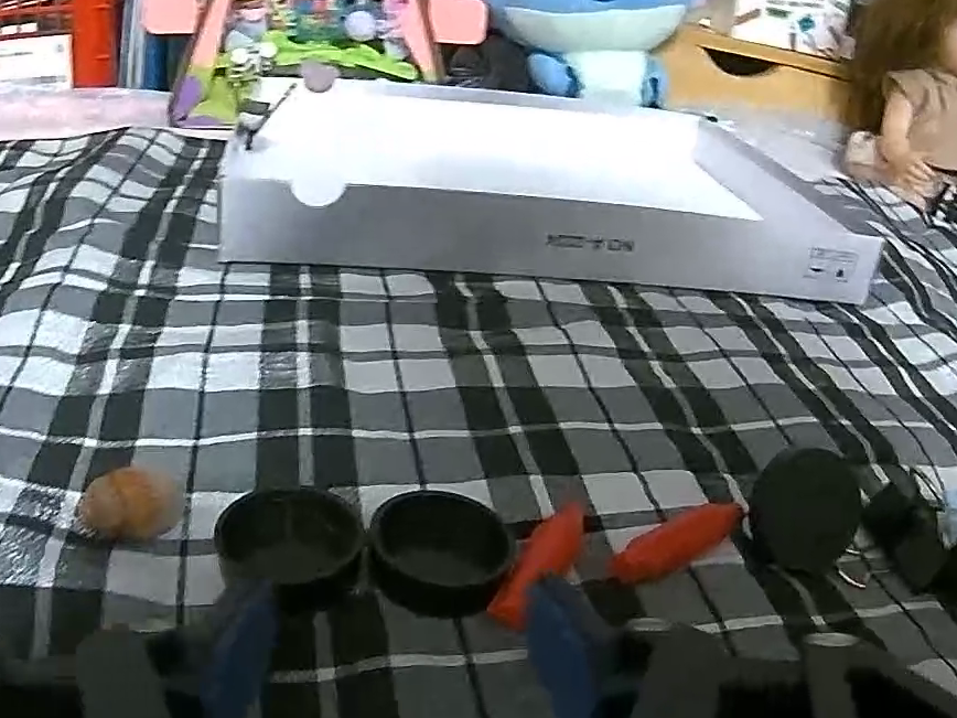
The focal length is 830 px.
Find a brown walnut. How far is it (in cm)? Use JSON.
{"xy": [128, 503], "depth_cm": 18.0}
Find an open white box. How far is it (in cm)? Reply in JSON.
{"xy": [523, 225], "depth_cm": 31.1}
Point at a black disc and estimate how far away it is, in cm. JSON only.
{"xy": [809, 508], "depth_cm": 19.3}
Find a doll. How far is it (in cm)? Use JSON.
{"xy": [947, 82], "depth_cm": 52.4}
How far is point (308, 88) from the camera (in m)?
0.48
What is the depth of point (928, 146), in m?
0.55
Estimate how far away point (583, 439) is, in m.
0.23
